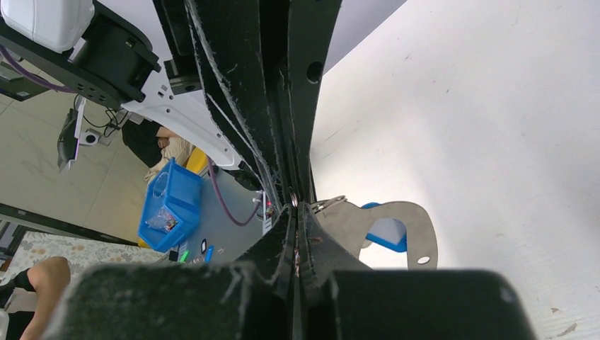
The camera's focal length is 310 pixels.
Query: does the camera sit more than 200 mm from the point at (526, 212)
True or false?
Result: True.
Query: does the camera sit more than 4900 mm from the point at (25, 221)
True or false?
Result: False.
Query: does the camera sit more than 50 mm from the point at (290, 52)
True or false?
Result: True.
Query: does the camera sit more than 300 mm from the point at (264, 40)
True or false?
Result: False.
Query: does the camera sit more than 170 mm from the point at (486, 171)
True or false?
Result: True.
Query: does the camera sit more than 70 mm from the point at (336, 232)
True or false?
Result: True.
Query: How far is the point at (59, 100) from me, looking through this camera?
Result: 2477 mm.
Query: If you stretched a string from the point at (290, 52) straight to the point at (336, 232), how long would it be?
Result: 95 mm.
